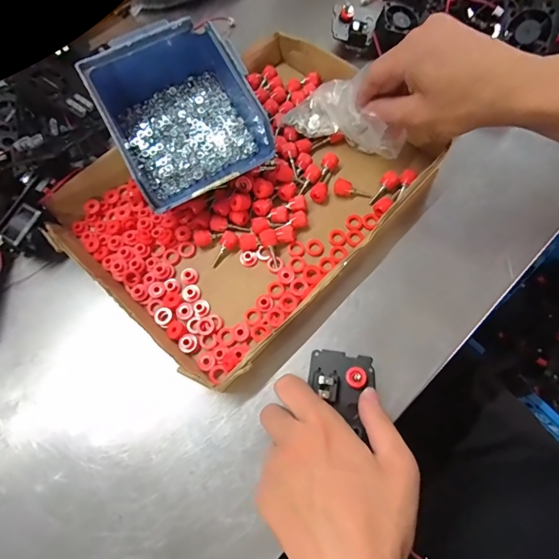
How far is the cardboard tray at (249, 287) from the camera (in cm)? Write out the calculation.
Opposite edges: (117, 303), (354, 66)
Real span ≈ 32.3 cm
Span in the image = √((354 − 117)² + (303 − 66)²) = 335 px
Focal length ≈ 370 px
Distance = focal length × real span / span in the image = 370 × 32.3 / 335 = 35.7 cm
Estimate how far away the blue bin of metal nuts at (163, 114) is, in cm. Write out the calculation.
Opposite edges: (138, 29), (217, 187)
Real span ≈ 16.0 cm
Span in the image = √((217 − 138)² + (187 − 29)²) = 177 px
Distance = focal length × real span / span in the image = 370 × 16.0 / 177 = 33.4 cm
